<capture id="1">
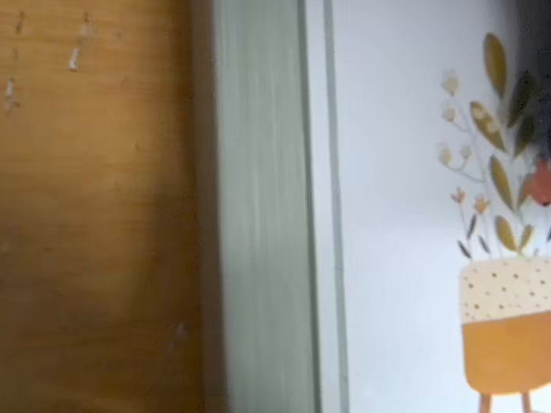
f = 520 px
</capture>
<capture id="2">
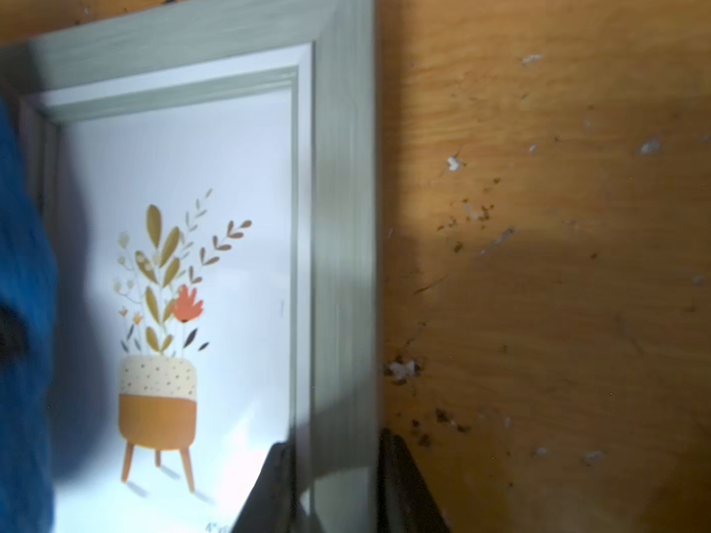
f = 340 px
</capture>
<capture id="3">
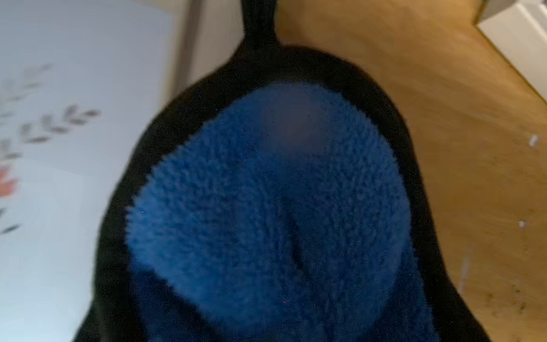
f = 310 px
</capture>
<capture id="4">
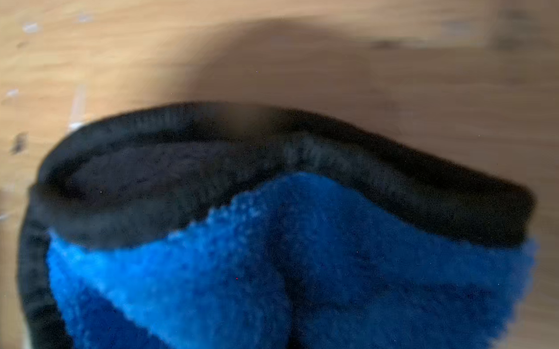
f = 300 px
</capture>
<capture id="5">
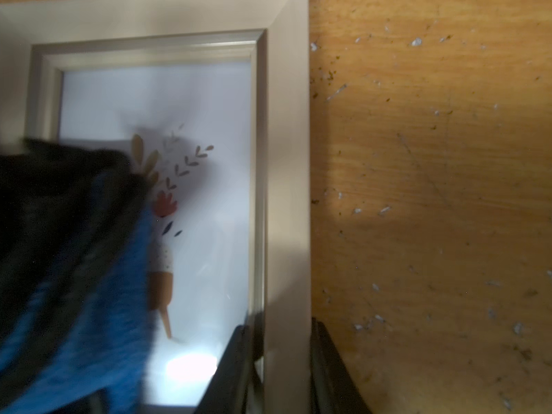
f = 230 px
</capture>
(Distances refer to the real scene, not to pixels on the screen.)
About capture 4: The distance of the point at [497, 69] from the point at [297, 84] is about 0.06m.
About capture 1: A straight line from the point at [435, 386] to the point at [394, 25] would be 0.07m long.
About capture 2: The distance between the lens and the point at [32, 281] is 0.09m.
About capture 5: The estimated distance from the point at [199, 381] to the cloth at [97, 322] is 0.05m.
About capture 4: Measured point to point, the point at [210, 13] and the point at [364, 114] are 0.07m apart.
